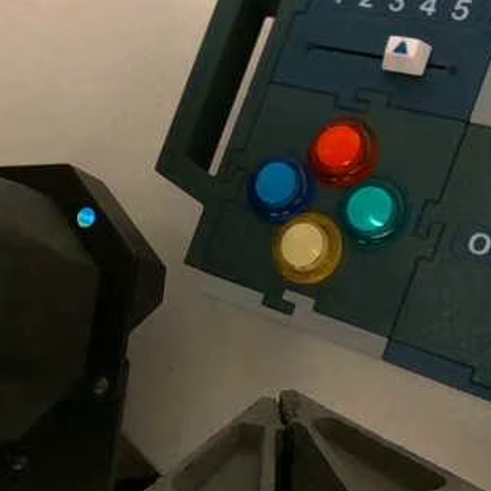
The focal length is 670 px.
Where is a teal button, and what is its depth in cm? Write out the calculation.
Pixel: (371, 209)
Endpoints: (373, 182), (373, 242)
Size in the image = 242 - 182 = 60 px
Physical size ≈ 2.6 cm
Distance from the camera = focal length × physical size / size in the image = 670 × 2.6 / 60 = 29.0 cm
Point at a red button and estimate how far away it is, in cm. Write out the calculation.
Pixel: (344, 150)
Endpoints: (343, 120), (343, 187)
Size in the image = 187 - 120 = 67 px
Physical size ≈ 3.0 cm
Distance from the camera = focal length × physical size / size in the image = 670 × 3.0 / 67 = 30.0 cm
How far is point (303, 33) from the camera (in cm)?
32.9
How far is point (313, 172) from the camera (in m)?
0.32
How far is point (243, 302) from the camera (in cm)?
32.3
